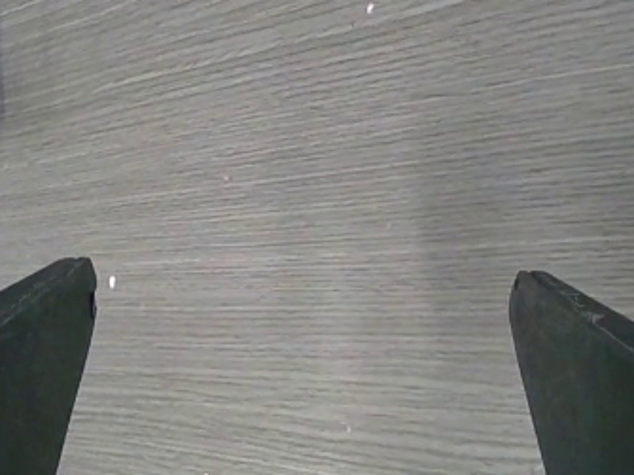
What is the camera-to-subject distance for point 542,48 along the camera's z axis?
237 mm

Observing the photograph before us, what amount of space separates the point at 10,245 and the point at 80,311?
26.6 centimetres

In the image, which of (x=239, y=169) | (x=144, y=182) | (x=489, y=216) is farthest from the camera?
(x=144, y=182)

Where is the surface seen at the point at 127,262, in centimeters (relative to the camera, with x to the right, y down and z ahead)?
(-8.6, 1.1, 33.8)

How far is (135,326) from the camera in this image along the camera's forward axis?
33.8cm

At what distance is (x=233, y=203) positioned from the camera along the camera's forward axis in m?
0.305

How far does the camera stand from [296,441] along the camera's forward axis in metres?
0.295

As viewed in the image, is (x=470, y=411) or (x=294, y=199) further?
(x=294, y=199)

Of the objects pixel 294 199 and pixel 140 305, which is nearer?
pixel 294 199

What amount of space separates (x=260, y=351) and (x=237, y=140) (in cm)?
8.6

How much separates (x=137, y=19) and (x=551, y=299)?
0.856ft

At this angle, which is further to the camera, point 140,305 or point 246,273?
point 140,305

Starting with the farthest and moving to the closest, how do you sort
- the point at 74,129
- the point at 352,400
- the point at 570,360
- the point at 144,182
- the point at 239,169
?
the point at 74,129, the point at 144,182, the point at 239,169, the point at 352,400, the point at 570,360

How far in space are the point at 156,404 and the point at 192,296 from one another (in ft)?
0.176

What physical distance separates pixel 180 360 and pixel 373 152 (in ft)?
0.420

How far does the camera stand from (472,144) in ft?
0.823

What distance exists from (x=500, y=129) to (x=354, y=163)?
5.6cm

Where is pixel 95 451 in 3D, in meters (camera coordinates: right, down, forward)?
(-0.105, 0.101, 0.355)

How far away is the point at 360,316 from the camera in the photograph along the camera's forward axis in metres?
0.277

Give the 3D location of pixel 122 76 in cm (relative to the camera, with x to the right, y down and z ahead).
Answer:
(-9.0, -7.4, 33.5)

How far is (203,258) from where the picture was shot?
0.315 meters

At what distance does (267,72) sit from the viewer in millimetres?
293

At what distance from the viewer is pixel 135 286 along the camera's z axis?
33.7 cm
